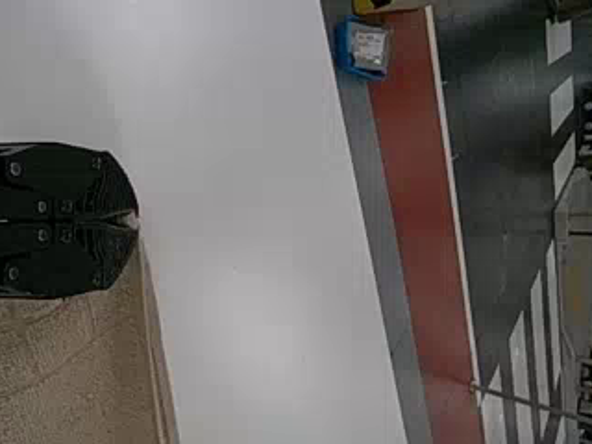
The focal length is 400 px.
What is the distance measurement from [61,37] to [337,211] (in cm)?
27.5

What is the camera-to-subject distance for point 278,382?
34.5 cm

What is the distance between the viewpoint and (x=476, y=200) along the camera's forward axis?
325.5 cm

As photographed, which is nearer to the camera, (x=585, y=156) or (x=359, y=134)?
(x=359, y=134)

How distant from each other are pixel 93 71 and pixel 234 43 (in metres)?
0.115

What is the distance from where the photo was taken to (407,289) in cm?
237.4

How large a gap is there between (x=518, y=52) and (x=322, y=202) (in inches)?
189.56

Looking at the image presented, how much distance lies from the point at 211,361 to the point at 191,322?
37 millimetres

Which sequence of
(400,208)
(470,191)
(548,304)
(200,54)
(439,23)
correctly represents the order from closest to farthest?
1. (200,54)
2. (400,208)
3. (439,23)
4. (470,191)
5. (548,304)

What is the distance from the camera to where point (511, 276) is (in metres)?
4.114

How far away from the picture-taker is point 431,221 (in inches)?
103.11

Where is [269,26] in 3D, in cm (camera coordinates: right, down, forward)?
(-2.2, -16.1, 32.7)

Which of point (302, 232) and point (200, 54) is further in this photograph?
point (302, 232)

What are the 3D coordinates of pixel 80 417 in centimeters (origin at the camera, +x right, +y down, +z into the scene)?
(-12.2, 11.0, 21.7)

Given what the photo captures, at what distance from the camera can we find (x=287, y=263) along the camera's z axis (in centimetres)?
35.1

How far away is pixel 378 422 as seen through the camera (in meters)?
0.479

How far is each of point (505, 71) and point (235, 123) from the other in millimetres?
4329

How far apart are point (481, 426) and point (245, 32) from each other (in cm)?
403.3

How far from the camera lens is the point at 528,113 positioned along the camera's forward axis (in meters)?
4.568

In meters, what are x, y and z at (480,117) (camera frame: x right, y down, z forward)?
(1.475, -0.843, 3.307)

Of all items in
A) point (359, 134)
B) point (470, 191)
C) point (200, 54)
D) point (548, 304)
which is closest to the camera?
point (200, 54)

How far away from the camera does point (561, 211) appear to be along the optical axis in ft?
19.677
